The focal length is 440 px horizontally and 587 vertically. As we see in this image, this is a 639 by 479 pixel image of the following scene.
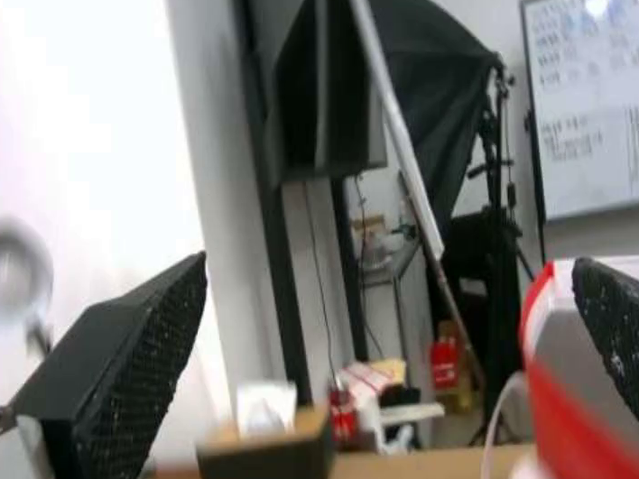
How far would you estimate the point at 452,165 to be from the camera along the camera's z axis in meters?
1.26

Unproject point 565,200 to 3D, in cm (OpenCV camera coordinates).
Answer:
(126.9, -15.0, 217.1)

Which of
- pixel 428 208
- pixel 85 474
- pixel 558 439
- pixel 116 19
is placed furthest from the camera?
pixel 428 208

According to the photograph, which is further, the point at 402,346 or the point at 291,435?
the point at 402,346

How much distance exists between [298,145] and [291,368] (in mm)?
386

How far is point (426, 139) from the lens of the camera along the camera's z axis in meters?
1.26

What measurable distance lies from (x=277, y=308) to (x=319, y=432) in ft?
0.94

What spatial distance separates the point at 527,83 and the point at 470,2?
0.46 m

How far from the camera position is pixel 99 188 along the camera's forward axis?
951 mm

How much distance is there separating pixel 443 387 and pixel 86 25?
2.26m

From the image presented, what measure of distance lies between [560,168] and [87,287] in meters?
2.12

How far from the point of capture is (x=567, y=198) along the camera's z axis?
7.106ft

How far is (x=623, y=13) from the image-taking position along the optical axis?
6.538 feet

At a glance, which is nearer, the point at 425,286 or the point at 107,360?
the point at 107,360

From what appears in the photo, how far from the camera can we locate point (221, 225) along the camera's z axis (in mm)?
940

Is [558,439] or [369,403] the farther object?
[369,403]

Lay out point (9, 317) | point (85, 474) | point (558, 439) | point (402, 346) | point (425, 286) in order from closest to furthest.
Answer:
1. point (85, 474)
2. point (558, 439)
3. point (9, 317)
4. point (402, 346)
5. point (425, 286)

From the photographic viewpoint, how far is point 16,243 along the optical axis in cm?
68.1

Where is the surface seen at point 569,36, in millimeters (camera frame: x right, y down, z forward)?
(1240, -754, 2085)

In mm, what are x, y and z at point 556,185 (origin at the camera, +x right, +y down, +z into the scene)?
(1223, -209, 2177)

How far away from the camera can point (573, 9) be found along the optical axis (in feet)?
6.78

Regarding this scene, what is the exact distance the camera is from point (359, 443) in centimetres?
118.2

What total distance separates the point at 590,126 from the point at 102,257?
218.0 centimetres
